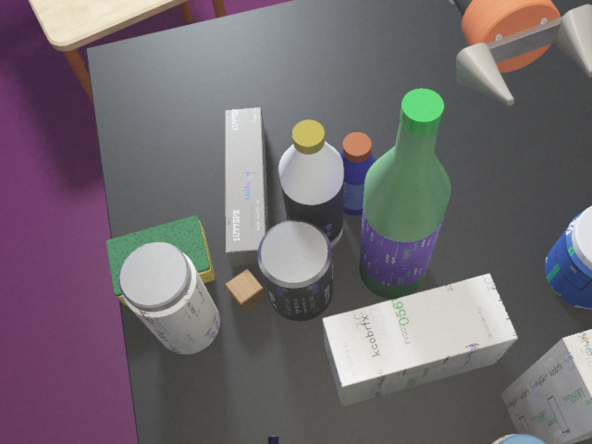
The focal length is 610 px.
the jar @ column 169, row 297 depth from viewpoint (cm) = 54.5
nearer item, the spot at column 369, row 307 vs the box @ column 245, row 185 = spot at column 369, row 307
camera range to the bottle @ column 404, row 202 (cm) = 51.1
